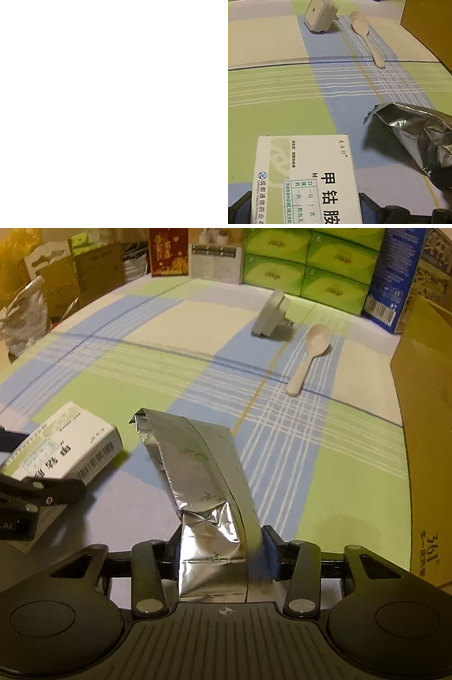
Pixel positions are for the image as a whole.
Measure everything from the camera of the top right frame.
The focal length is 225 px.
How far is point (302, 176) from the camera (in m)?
0.148
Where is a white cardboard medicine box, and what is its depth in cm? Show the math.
Pixel: (308, 191)
Edges: (252, 194), (358, 199)
Span in pixels = √((358 − 252)² + (199 − 194)²) = 106 px
Real span ≈ 6.8 cm
Depth = focal length × real span ÷ span in pixels = 225 × 6.8 ÷ 106 = 14.4 cm
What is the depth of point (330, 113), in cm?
23.8
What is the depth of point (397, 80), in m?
0.285
